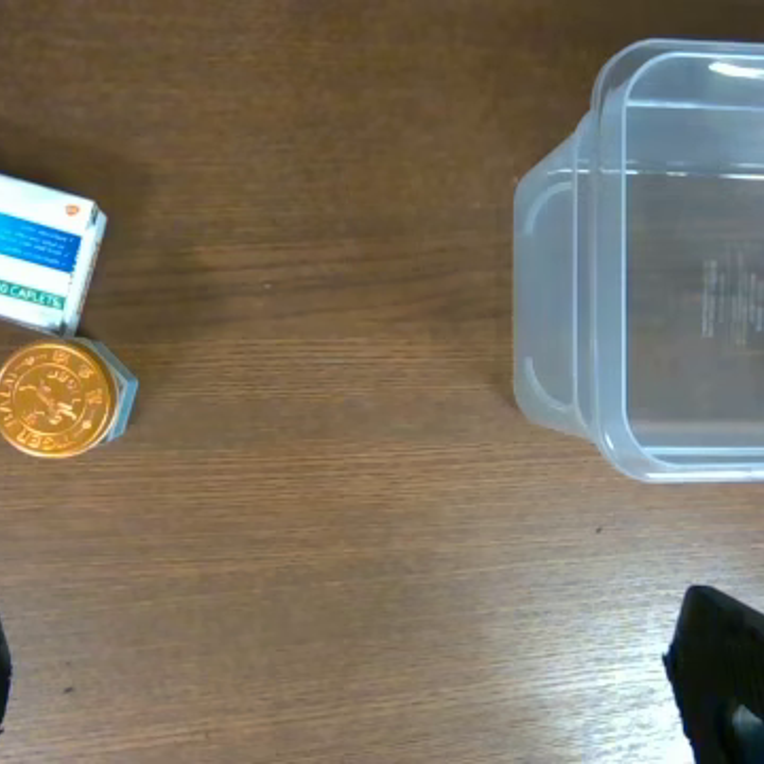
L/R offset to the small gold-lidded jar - left 9.2 centimeters
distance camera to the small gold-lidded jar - 22.5 centimeters
